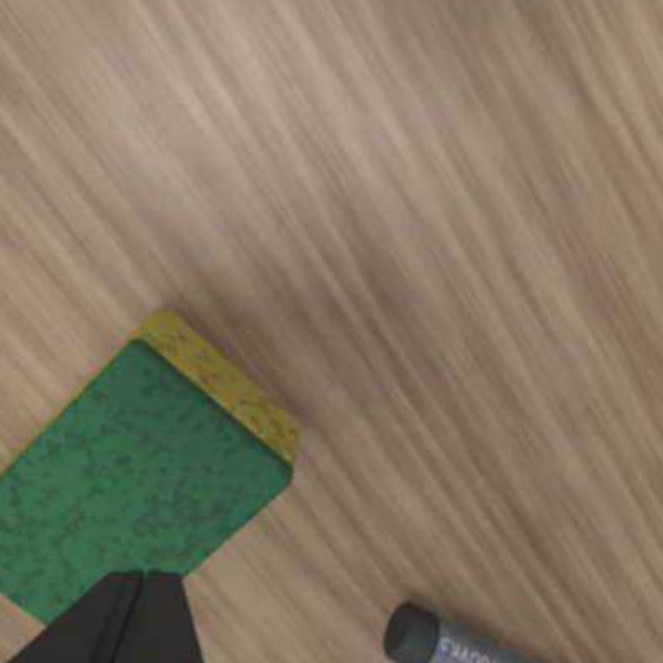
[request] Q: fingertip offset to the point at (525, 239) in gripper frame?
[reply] Right by 8.5 centimetres, up by 3.4 centimetres, forward by 9.6 centimetres
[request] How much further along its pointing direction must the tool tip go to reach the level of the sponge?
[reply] 6.7 centimetres
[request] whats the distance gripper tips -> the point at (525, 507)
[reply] 14.3 centimetres
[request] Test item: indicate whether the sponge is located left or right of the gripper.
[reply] Left
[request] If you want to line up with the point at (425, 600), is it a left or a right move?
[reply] Right
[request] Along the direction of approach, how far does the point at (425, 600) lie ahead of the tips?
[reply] 9.5 centimetres
